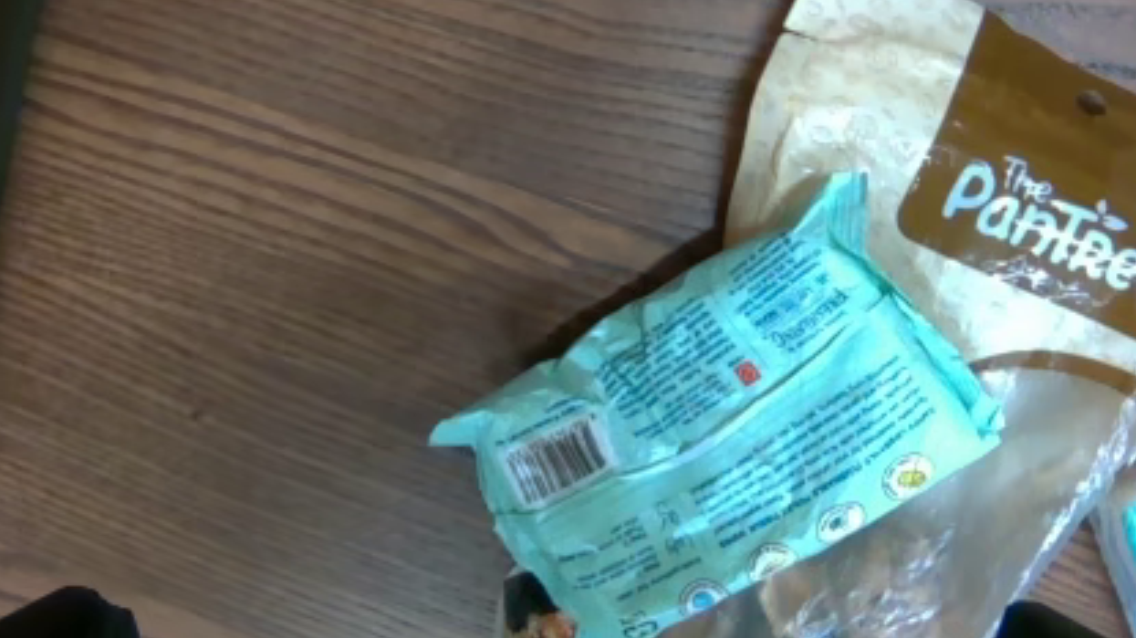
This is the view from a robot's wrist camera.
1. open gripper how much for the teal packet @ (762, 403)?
0.073 meters
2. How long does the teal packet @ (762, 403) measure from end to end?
0.114 meters
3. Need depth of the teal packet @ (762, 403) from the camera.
0.214 meters
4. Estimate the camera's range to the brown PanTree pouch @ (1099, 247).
0.205 meters
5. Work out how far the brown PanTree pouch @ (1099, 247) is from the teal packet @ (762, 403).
0.085 meters
